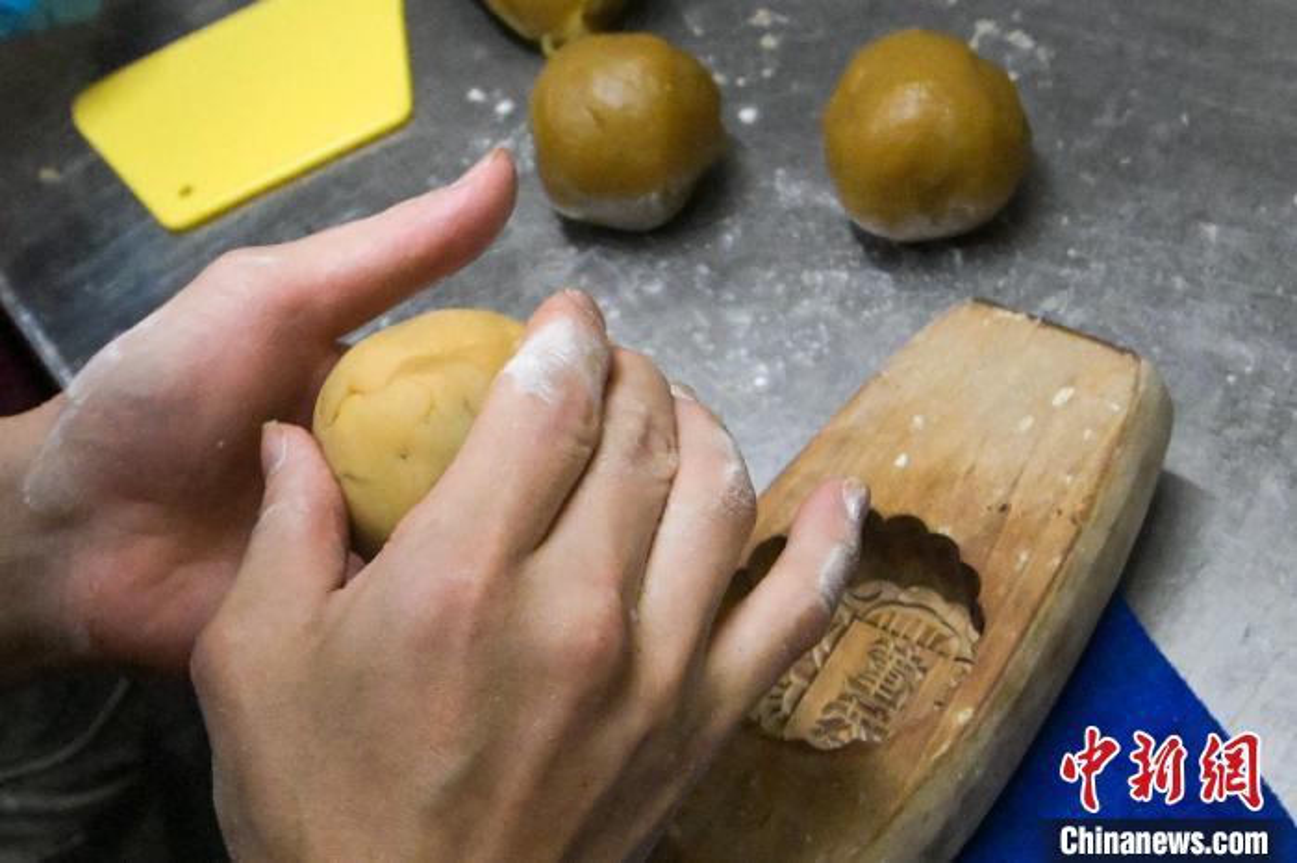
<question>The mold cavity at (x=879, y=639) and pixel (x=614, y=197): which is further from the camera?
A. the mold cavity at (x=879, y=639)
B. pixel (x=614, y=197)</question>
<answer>B. pixel (x=614, y=197)</answer>
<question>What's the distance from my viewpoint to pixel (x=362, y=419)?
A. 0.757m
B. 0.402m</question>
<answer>B. 0.402m</answer>
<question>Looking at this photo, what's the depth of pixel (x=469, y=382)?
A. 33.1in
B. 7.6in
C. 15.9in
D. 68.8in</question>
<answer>C. 15.9in</answer>
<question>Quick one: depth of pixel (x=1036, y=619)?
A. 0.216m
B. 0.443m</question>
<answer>B. 0.443m</answer>
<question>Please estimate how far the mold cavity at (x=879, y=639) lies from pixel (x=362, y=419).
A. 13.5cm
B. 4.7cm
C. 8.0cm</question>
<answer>A. 13.5cm</answer>
